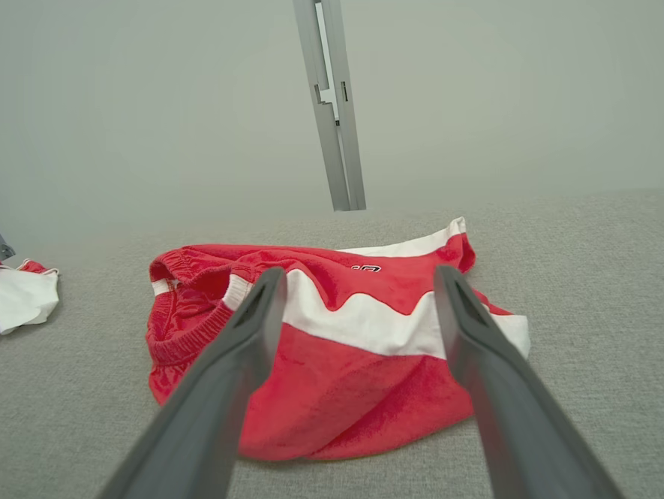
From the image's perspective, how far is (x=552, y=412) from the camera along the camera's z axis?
6.3cm

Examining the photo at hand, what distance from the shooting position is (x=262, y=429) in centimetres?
20.4

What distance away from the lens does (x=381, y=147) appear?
73.8cm

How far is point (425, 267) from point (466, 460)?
142mm

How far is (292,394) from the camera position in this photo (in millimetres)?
206

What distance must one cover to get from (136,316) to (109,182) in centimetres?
69.3

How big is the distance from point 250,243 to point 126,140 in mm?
584

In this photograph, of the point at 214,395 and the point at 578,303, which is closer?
the point at 214,395

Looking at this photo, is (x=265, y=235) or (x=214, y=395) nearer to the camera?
(x=214, y=395)

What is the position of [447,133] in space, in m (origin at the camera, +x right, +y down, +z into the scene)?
(0.222, -0.221, 0.700)

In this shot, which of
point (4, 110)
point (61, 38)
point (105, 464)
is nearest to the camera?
point (105, 464)

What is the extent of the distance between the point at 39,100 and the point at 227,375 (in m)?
1.050

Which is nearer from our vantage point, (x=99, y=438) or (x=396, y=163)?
(x=99, y=438)

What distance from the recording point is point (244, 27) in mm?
684

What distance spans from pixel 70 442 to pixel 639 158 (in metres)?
0.901

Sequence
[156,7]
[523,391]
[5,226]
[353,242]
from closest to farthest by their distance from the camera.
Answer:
[523,391] → [353,242] → [156,7] → [5,226]

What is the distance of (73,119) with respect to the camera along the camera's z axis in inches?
33.05

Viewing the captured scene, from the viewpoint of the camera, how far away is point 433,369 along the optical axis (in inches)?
8.32

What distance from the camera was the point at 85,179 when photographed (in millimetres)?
914

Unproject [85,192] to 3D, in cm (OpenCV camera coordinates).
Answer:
(-60.8, -14.2, 93.2)

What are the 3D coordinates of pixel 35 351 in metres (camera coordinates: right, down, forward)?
(-0.265, 0.091, 0.335)

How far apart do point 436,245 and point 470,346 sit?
25.4 cm

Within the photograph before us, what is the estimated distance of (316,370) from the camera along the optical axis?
200 mm
